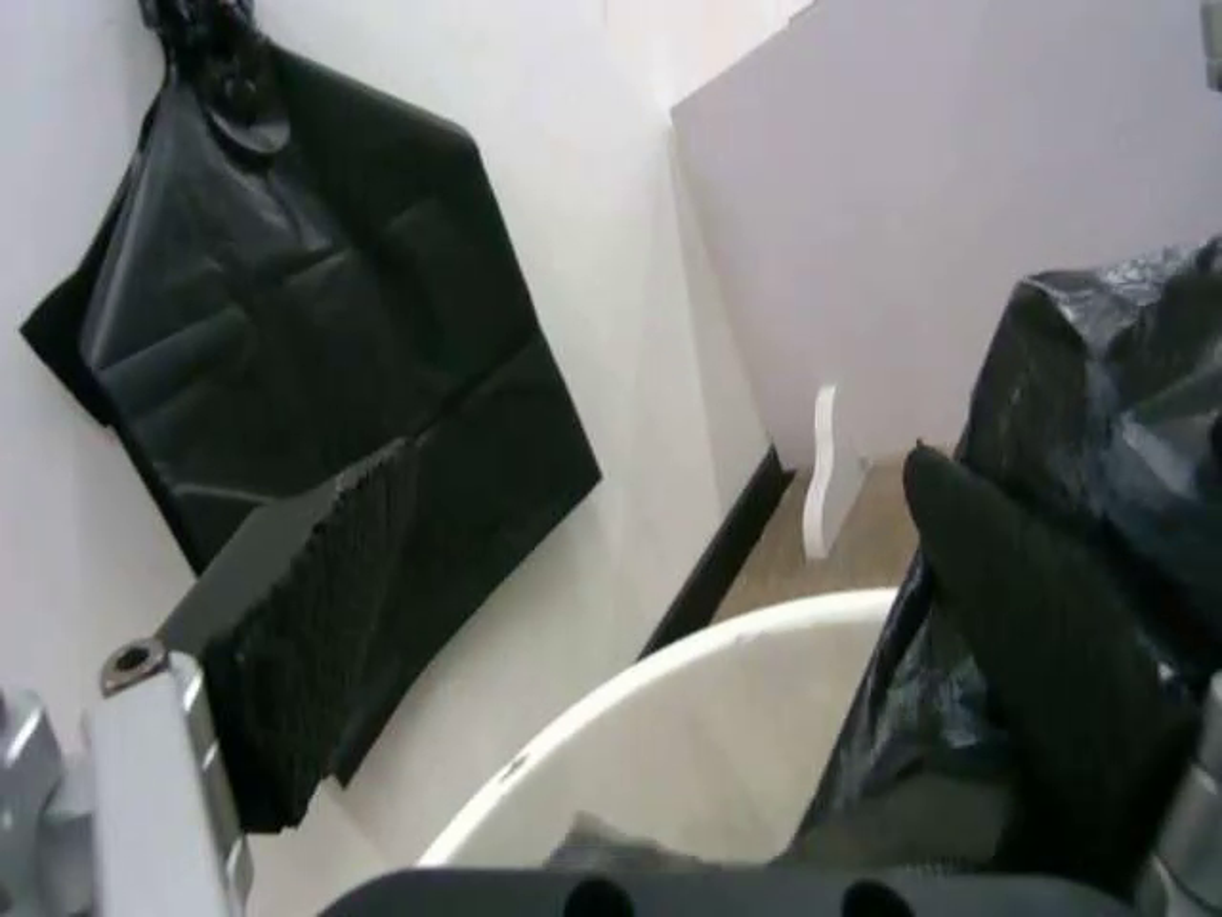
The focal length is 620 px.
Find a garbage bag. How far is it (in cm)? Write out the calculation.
Position in the image: (294, 297)
Opposite edges: (136, 467), (496, 206)
Span in the image = √((496 − 136)² + (467 − 206)²) = 445 px
True span ≈ 30.0 cm
Depth = focal length × true span ÷ span in the image = 620 × 30.0 ÷ 445 = 41.8 cm
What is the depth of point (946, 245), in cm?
64.1
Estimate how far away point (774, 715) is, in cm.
21.2
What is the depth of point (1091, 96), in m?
0.53
